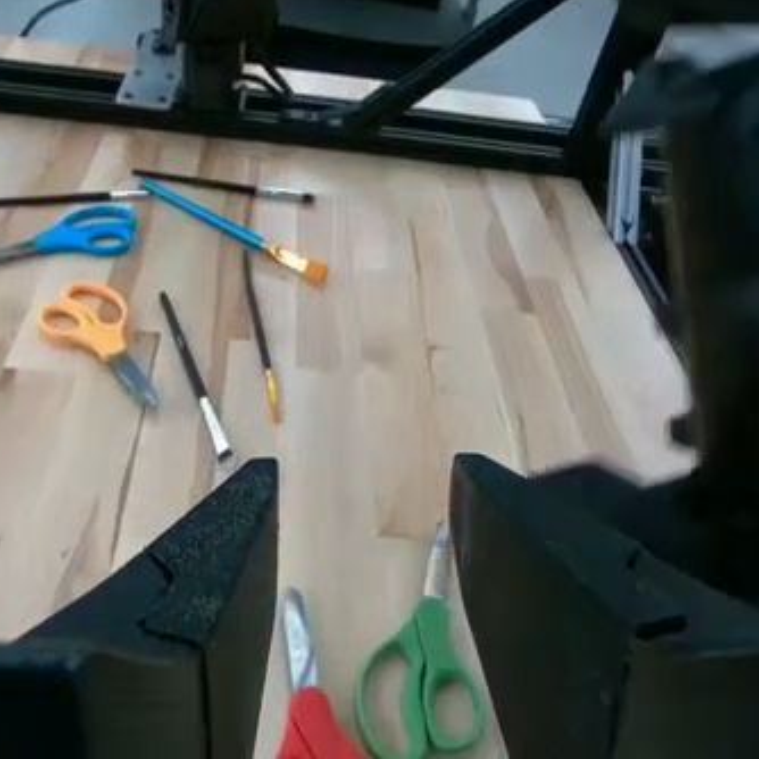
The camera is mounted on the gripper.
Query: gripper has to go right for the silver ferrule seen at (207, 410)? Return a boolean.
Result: False
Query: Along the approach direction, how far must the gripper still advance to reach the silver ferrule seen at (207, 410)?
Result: 29.2 centimeters
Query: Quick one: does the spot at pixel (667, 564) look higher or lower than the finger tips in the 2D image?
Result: Lower
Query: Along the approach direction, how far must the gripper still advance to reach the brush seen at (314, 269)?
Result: 43.2 centimeters
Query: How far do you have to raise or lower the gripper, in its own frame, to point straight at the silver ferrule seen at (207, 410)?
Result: 11.8 centimeters down
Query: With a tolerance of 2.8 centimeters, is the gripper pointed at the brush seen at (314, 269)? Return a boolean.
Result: False
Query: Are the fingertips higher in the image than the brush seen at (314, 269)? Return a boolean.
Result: False
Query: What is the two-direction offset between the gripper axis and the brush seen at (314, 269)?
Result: 0.1 centimeters right, then 6.8 centimeters down
